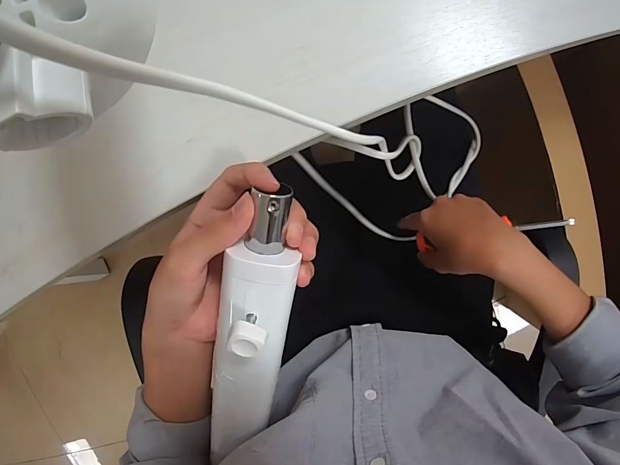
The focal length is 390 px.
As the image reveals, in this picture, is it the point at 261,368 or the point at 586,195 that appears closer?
the point at 261,368

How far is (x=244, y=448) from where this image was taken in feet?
0.843

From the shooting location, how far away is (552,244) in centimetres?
44.4

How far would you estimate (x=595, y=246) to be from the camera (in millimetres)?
465

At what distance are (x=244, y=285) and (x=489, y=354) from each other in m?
0.336

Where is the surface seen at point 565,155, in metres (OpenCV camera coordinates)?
(0.353, -0.113, 0.448)

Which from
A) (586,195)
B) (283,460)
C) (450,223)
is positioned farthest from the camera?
(586,195)

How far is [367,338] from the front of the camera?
14.28 inches

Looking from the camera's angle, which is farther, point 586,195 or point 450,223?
point 586,195

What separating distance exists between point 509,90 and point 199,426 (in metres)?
0.657

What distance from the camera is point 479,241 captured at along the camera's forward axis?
1.082ft

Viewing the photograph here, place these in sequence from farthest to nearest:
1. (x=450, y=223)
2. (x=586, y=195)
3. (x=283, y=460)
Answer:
(x=586, y=195) → (x=450, y=223) → (x=283, y=460)

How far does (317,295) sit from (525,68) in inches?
16.27

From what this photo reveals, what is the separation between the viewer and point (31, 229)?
27.0 cm

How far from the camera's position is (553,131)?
1.456ft

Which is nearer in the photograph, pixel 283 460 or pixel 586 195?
pixel 283 460

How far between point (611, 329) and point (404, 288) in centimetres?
25.9

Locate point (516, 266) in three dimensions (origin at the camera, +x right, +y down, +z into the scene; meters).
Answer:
(0.183, 0.027, 0.309)

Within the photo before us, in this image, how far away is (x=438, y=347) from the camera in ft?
1.209

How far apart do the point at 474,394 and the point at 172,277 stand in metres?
0.278

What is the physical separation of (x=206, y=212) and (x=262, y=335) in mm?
89

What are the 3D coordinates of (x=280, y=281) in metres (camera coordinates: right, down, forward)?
(-0.018, 0.029, 0.228)

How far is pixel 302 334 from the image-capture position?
415mm
